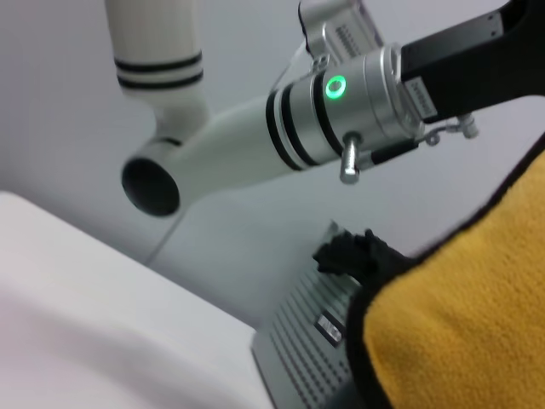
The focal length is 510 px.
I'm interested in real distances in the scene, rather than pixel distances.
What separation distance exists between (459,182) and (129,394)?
593 millimetres

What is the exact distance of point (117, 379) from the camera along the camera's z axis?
1.399ft

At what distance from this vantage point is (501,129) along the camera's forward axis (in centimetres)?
80.0

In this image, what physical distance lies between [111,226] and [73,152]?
0.110 meters

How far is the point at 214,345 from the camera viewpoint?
605 millimetres

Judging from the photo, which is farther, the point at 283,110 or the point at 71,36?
the point at 71,36

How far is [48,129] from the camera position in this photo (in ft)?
2.141

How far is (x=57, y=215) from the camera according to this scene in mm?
683

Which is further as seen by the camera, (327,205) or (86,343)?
(327,205)

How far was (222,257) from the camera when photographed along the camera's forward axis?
76.1 centimetres

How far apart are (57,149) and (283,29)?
13.06 inches

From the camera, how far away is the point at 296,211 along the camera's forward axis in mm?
766

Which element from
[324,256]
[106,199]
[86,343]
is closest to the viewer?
[86,343]

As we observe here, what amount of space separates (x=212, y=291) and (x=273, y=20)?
1.297 ft

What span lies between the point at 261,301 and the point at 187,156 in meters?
0.450

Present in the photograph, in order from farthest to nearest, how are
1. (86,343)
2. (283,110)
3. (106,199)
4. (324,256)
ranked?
(106,199)
(324,256)
(86,343)
(283,110)

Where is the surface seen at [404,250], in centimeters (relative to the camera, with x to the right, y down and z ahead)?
(20.0, 7.0, 82.2)

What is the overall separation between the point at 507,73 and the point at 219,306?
57.1 cm

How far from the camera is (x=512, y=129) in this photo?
80.3cm

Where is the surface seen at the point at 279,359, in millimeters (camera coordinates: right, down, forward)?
(2, 172, 582)

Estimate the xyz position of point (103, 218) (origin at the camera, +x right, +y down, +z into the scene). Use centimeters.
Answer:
(-23.6, 1.7, 70.1)

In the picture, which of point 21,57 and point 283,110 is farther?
point 21,57

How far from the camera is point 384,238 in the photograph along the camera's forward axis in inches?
31.86
